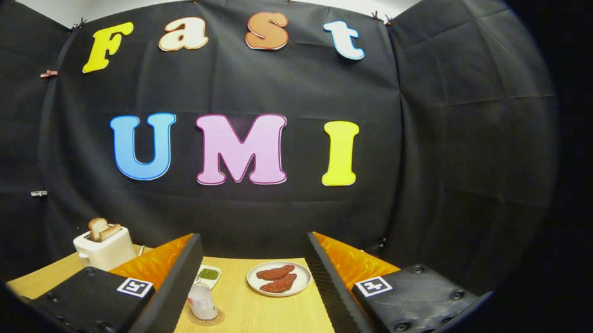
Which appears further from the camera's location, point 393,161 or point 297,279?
point 393,161

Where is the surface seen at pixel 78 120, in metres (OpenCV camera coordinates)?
(-0.994, -0.222, 0.564)

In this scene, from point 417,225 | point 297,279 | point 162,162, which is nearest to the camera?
point 297,279

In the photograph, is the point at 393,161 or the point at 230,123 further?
the point at 393,161

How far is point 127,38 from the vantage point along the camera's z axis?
0.579 meters

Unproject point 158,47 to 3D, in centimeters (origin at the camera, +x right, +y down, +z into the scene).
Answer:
(-57.8, -59.3, 63.3)

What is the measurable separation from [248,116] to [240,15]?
1.880 ft

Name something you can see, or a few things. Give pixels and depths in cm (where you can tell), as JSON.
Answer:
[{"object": "round woven coaster", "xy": [213, 322]}, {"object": "white plate", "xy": [279, 279], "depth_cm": 57.0}, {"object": "cream toaster", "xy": [103, 247], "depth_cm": 37.0}]

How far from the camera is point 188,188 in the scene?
0.722m

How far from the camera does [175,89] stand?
2.226ft

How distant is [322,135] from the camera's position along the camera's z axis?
825mm

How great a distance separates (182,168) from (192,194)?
0.122 meters

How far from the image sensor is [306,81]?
79.6 centimetres

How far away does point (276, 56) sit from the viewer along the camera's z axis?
0.760 meters

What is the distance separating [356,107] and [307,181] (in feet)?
1.349

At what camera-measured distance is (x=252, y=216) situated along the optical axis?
30.93 inches

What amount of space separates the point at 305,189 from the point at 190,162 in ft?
1.488

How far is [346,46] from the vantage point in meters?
0.832
